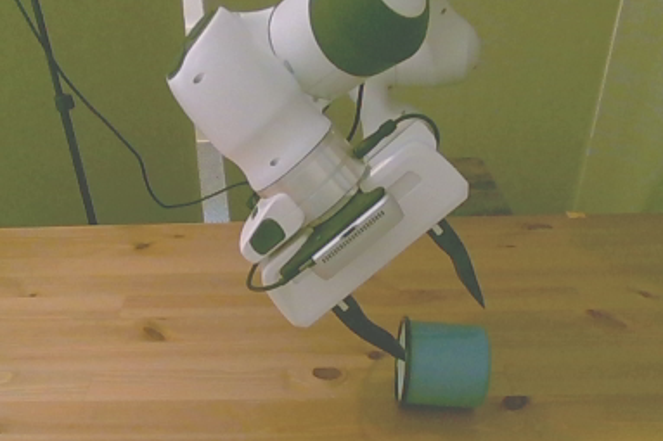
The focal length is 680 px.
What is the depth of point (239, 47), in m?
0.519
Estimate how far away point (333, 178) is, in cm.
54.8
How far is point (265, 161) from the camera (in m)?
0.544
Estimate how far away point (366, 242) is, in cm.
59.2
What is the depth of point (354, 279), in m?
0.603
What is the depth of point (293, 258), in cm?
59.4
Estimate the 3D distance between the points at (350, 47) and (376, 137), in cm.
8.9
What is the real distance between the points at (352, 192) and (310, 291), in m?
0.097
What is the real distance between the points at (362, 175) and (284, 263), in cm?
10.2
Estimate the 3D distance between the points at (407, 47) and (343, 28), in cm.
5.5
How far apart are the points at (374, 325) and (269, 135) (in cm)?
20.6
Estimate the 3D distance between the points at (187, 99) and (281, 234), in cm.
13.2
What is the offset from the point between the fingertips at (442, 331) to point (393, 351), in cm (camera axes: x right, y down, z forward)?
-4.7, 1.9, -0.6
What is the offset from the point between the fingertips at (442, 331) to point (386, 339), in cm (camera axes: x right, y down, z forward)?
-5.4, 0.7, -1.1
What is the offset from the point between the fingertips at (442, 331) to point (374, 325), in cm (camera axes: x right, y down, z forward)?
-6.6, -0.6, -1.6
